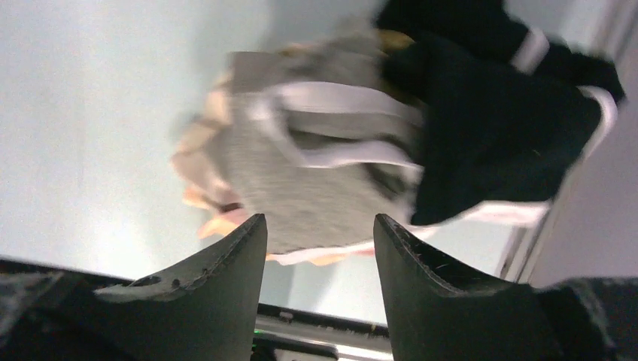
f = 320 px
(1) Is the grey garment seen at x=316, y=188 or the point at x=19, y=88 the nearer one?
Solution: grey garment seen at x=316, y=188
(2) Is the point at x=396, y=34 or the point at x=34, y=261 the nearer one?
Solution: point at x=396, y=34
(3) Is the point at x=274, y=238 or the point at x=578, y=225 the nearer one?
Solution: point at x=274, y=238
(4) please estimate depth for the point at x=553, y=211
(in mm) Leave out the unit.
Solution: 324
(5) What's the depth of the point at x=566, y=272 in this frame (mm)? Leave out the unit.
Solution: 330
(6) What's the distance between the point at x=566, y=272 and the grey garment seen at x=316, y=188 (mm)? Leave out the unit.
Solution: 290
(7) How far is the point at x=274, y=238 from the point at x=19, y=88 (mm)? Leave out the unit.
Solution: 271
